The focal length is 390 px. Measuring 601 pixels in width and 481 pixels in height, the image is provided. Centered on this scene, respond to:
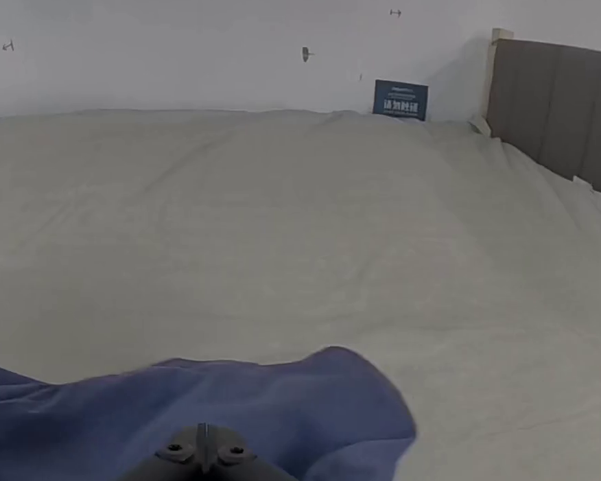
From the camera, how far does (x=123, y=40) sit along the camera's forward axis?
99.9 cm

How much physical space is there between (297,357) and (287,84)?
1020 mm

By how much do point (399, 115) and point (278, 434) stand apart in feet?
3.903

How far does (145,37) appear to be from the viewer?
100.7cm

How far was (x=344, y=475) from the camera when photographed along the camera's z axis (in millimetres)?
146

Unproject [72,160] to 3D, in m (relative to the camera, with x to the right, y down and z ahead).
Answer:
(-0.376, -0.140, 0.568)

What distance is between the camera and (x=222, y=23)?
1.019m

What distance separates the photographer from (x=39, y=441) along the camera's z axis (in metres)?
0.144

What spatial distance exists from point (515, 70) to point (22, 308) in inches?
46.93

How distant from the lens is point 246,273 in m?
0.346

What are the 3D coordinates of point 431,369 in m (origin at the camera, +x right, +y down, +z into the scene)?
(0.099, 0.090, 0.268)

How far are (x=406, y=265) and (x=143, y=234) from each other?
0.272m

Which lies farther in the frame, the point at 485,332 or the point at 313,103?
the point at 313,103

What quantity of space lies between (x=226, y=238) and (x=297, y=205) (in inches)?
4.77

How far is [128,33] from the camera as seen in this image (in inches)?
39.11

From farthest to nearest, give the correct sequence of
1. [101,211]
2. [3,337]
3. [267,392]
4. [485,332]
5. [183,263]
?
1. [101,211]
2. [183,263]
3. [485,332]
4. [3,337]
5. [267,392]

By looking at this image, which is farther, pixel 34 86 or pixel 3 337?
pixel 34 86

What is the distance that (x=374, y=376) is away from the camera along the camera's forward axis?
0.198 m

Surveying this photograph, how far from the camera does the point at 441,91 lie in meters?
1.167

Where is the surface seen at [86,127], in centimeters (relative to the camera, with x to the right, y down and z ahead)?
(-49.6, -27.9, 80.3)

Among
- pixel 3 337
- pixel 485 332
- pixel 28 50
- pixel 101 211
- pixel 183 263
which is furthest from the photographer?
pixel 28 50

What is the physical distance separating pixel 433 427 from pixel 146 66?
117.8 centimetres

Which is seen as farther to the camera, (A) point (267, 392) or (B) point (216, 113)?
(B) point (216, 113)
